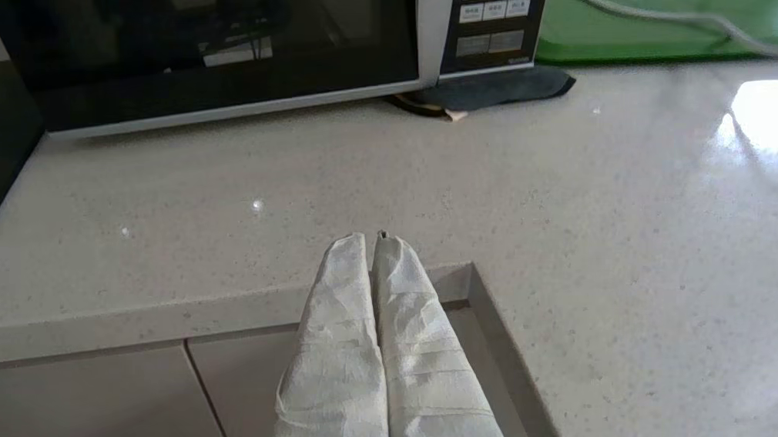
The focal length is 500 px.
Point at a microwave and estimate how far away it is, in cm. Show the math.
Location: (129, 64)
Endpoints: (16, 68), (514, 68)
Size in pixels = 514 - 16 = 498 px
True size ≈ 46.7 cm
Depth = focal length · true size / size in pixels = 500 · 46.7 / 498 = 46.9 cm
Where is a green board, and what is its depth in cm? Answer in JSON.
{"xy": [588, 35], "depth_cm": 56.0}
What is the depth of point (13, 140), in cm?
55.7
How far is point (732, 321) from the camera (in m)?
0.295
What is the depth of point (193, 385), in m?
0.408
